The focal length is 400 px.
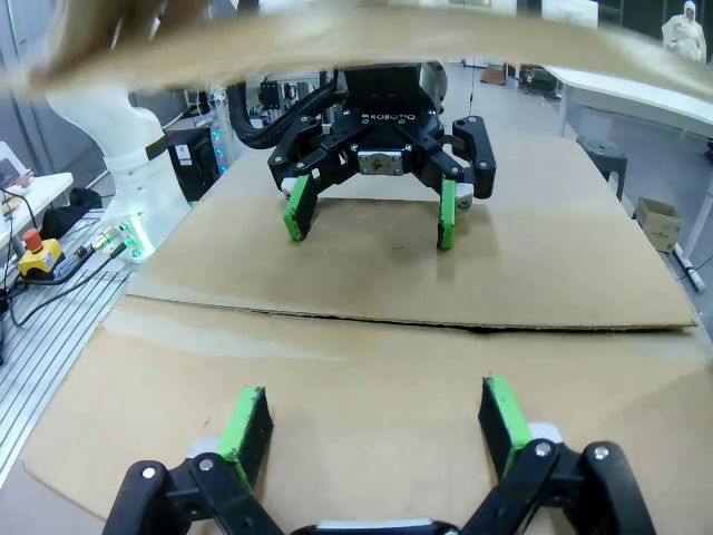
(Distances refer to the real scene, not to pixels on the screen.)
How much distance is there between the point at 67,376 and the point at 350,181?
1.347ft

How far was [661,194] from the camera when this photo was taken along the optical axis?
6.856 ft

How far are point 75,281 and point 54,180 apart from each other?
34.9cm

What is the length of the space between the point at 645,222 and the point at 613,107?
816mm

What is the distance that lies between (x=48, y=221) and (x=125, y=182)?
0.576 metres

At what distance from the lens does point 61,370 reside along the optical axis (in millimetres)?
467

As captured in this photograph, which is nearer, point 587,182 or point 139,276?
point 139,276

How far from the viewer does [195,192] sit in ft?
6.325

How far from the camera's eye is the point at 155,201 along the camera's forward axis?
1.981 ft

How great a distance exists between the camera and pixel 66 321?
0.543m

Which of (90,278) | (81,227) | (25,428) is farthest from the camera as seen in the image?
(81,227)

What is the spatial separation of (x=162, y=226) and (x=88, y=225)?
31.0 centimetres

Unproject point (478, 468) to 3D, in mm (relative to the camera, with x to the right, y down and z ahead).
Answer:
(76, 119, 224)

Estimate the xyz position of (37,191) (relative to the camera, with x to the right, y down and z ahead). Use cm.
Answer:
(-76.4, -20.6, 73.1)

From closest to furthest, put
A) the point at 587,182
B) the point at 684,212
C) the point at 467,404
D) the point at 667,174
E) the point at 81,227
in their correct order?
1. the point at 467,404
2. the point at 587,182
3. the point at 81,227
4. the point at 684,212
5. the point at 667,174

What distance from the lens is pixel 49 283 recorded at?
23.73 inches

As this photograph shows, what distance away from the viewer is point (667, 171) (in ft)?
7.788

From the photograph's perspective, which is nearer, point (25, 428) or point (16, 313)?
point (25, 428)

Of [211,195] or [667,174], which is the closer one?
[211,195]

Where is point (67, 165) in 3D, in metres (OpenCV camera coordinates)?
(-2.372, -0.914, 2.609)

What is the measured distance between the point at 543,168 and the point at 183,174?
176.7 cm

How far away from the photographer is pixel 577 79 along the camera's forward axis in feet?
3.748

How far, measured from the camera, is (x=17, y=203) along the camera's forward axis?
2.185ft
